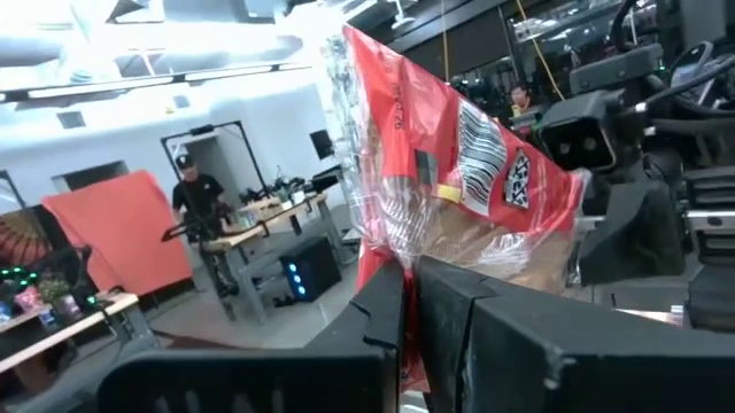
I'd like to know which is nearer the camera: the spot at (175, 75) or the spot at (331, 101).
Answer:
the spot at (331, 101)
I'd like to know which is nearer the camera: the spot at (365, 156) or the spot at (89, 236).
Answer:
the spot at (365, 156)
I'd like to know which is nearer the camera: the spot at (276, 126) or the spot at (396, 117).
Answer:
the spot at (396, 117)
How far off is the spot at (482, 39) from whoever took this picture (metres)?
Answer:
about 2.88 metres
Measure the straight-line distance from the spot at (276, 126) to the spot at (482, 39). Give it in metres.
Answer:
about 1.83 metres
